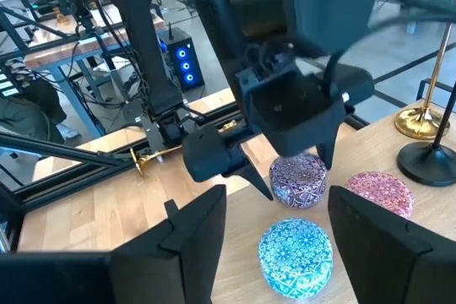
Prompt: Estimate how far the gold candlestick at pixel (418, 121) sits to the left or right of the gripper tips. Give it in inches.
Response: 8.2 inches to the right, approximately.

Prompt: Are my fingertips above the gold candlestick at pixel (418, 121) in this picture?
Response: No.

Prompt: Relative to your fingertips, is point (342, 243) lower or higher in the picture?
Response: Point (342, 243) is lower in the picture.

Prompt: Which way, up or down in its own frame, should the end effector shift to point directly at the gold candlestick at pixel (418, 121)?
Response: Move down.

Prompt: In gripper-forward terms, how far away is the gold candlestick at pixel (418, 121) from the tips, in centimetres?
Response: Approx. 26.0 centimetres.

